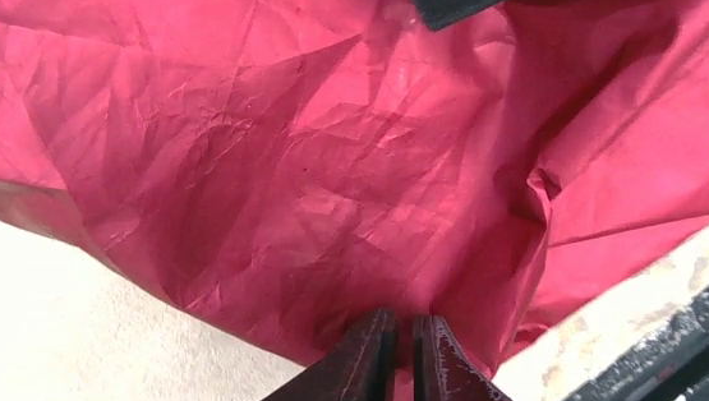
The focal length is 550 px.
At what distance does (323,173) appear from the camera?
5.36 inches

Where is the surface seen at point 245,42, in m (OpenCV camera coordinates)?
(-0.022, -0.032, 0.120)

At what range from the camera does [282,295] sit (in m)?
0.14

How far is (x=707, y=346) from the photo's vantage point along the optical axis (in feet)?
0.65

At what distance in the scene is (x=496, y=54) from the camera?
13.5 cm

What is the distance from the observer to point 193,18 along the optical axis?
11.5 cm

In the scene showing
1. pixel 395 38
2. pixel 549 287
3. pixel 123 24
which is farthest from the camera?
pixel 549 287

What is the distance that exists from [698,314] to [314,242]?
0.506 ft

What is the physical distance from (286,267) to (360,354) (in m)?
0.04

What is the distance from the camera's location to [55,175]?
0.11 metres

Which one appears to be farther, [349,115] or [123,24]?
[349,115]

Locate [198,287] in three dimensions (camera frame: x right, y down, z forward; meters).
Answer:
(-0.036, 0.021, 0.135)

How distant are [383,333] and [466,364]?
0.03m

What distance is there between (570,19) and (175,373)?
13.7 cm

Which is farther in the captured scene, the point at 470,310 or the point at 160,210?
the point at 470,310

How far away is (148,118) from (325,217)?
4.5cm

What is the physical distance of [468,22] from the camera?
0.13m

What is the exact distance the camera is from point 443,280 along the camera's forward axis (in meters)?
0.15

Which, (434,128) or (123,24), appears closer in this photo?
(123,24)

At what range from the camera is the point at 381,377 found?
12.2 centimetres

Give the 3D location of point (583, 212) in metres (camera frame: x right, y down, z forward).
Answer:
(0.062, 0.003, 0.144)

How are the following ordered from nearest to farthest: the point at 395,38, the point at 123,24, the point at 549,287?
the point at 123,24
the point at 395,38
the point at 549,287

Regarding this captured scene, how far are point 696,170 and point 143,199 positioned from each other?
137 mm
